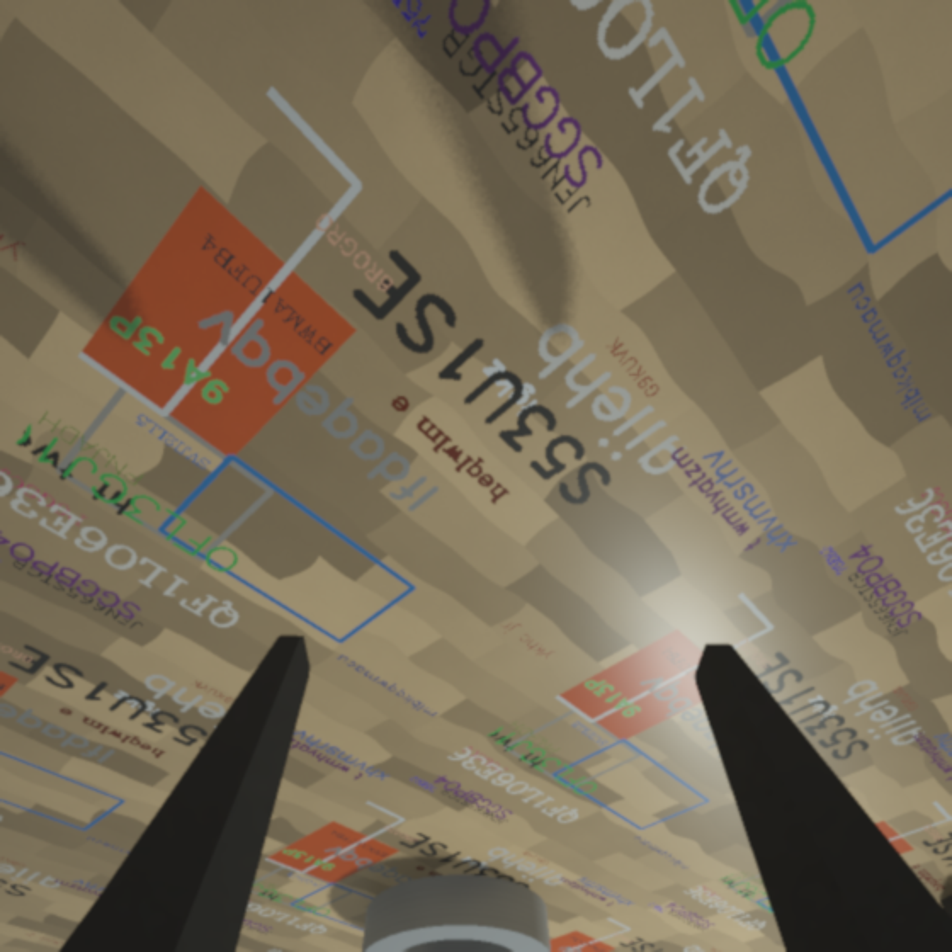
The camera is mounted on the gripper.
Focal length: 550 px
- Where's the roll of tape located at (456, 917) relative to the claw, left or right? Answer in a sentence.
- To line up with the roll of tape located at (456, 917), the gripper must shift left.
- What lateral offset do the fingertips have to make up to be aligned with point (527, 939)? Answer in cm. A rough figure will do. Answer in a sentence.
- In the left-right direction, point (527, 939) is displaced from the claw by 2 centimeters to the right.
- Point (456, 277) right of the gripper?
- No
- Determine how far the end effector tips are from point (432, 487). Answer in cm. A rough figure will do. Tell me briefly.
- Straight-line range from the fingertips to point (432, 487): 6 centimeters.
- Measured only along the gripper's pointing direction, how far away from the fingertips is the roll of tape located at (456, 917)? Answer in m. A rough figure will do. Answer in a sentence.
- Along the gripper's pointing direction, the roll of tape located at (456, 917) lies ahead of the fingertips by 0.03 meters.
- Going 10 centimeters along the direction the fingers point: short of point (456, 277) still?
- No
